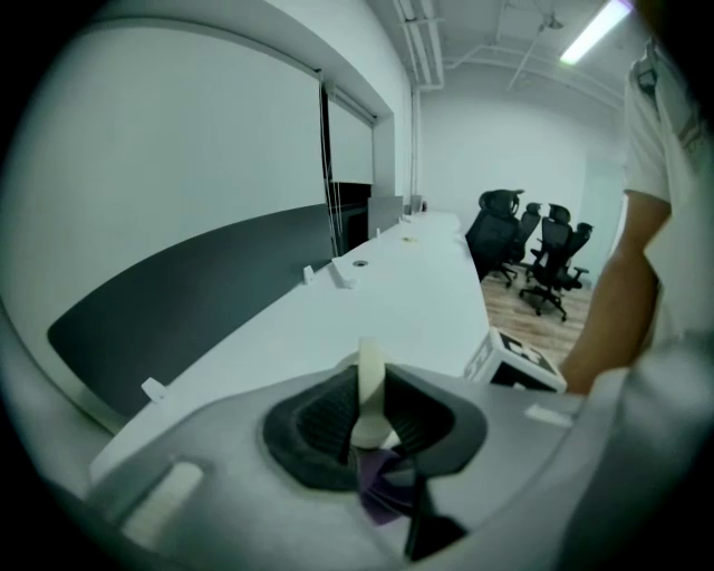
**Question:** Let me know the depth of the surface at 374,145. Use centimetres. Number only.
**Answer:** 131.7

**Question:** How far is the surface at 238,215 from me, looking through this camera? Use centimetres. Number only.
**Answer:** 47.4

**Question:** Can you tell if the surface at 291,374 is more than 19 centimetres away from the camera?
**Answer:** yep

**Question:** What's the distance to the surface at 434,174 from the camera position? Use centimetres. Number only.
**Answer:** 225.3

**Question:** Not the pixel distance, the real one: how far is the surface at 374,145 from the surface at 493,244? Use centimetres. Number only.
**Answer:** 135.9

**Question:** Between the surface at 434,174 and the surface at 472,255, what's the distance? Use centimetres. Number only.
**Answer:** 202.4

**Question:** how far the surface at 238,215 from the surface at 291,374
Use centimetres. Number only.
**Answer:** 53.4

